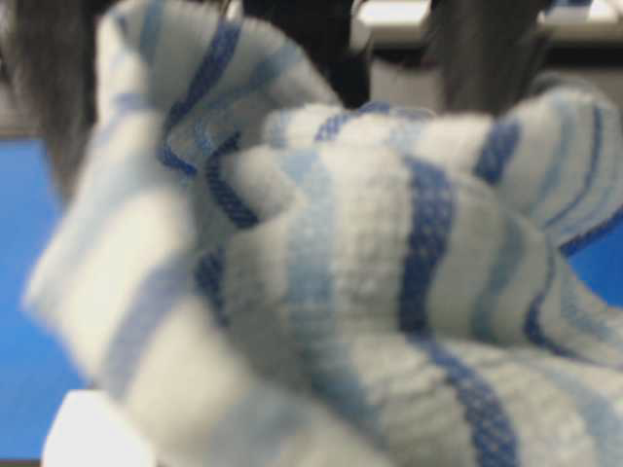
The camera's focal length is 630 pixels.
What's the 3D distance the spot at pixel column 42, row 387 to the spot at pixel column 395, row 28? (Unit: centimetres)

50.1 centimetres.

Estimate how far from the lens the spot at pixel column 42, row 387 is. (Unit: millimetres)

389 millimetres.

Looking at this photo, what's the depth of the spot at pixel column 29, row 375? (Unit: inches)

15.5 inches.

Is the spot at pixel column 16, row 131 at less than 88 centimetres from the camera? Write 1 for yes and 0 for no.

1

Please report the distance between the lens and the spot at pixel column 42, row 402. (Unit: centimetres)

38.2 centimetres.

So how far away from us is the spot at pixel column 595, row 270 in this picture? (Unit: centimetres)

45.9 centimetres.

